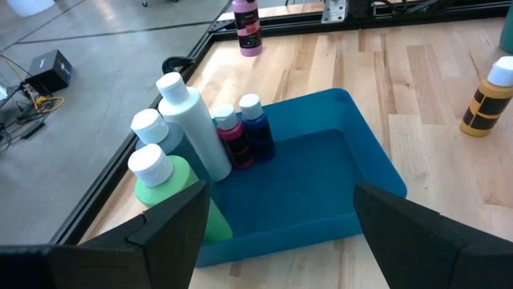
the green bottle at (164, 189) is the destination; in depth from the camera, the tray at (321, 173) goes closer
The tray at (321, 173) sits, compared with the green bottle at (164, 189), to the right in the photo.
